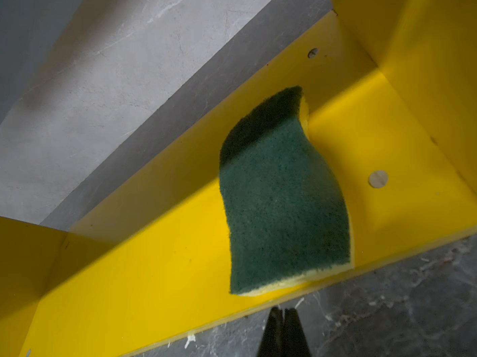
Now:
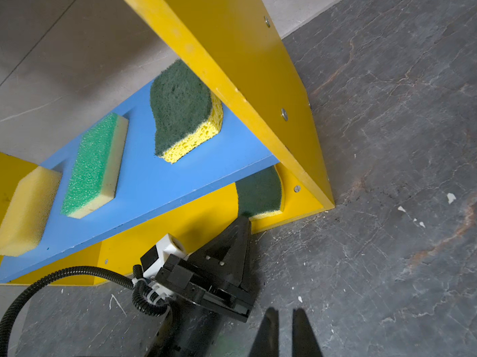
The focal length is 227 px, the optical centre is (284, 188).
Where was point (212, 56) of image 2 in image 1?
moved
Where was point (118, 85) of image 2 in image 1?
[75, 86]
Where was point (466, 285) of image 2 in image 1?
out of view
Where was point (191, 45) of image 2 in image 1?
moved
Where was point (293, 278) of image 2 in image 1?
out of view
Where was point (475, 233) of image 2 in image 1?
out of view
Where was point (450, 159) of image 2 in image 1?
out of view
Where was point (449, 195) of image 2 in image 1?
out of view
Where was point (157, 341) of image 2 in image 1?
out of view
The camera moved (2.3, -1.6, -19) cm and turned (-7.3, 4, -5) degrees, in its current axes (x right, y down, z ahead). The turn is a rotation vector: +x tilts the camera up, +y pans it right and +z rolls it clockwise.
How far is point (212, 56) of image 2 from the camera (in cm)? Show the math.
Match in image 1: it moved, so can't triangulate
Estimated depth ≈ 10.5 cm
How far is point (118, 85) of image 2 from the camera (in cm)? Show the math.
Match in image 1: (75, 86)
Lens distortion: small, but non-square pixels can throw off triangulation
Estimated depth ≈ 51.6 cm
